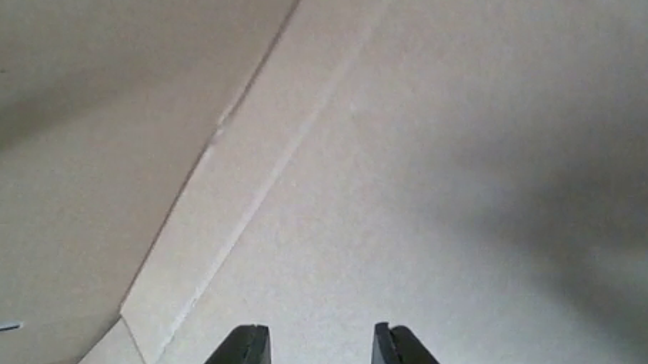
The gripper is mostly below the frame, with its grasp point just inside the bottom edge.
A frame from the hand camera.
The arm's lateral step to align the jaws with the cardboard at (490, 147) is 3.6 cm to the right.
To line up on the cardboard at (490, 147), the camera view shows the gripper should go up.
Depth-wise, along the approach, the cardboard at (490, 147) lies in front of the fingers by 3.8 cm.
